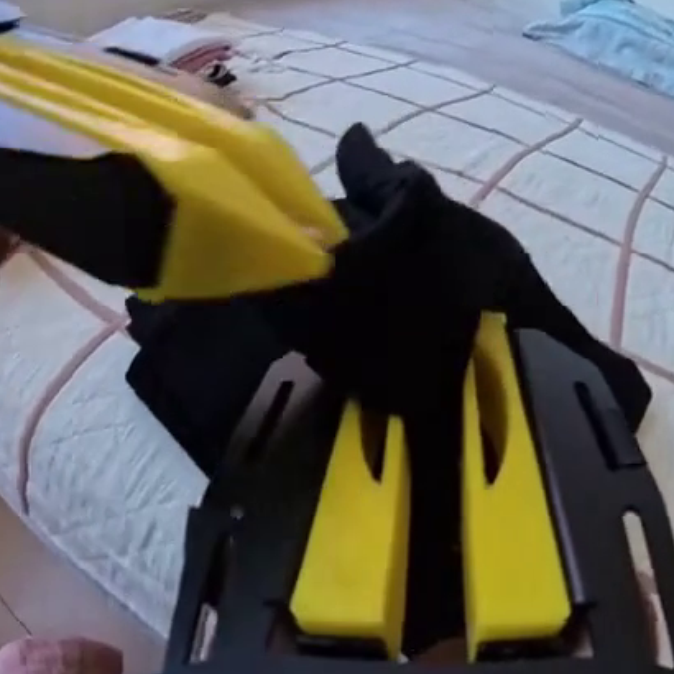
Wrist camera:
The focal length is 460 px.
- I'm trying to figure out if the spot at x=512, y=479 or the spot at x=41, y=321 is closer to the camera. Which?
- The spot at x=512, y=479.
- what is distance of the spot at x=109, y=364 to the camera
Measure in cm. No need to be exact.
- 36 centimeters.
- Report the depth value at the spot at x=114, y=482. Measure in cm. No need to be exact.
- 31 centimeters.
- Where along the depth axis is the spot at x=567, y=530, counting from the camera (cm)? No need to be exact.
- 6 centimeters.
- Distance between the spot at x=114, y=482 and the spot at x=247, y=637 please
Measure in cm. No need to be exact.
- 30 centimeters.
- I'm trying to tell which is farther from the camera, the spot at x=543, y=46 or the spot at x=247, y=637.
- The spot at x=543, y=46.
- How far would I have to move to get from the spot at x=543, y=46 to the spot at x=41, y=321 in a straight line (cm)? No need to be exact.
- 168 centimeters.
